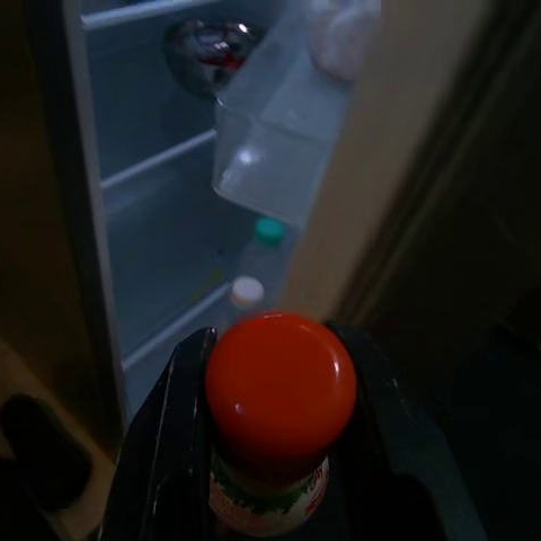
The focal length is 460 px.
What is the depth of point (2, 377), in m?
0.910
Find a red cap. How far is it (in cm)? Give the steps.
Location: (281, 388)
Edge pixels: (257, 319), (308, 460)
Apparent size = √((308 - 257)² + (460 - 319)²) = 150 px
Physical size ≈ 2.6 cm
Distance = focal length × physical size / apparent size = 460 × 2.6 / 150 = 8.0 cm
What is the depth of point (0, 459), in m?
0.813
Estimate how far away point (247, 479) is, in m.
0.085
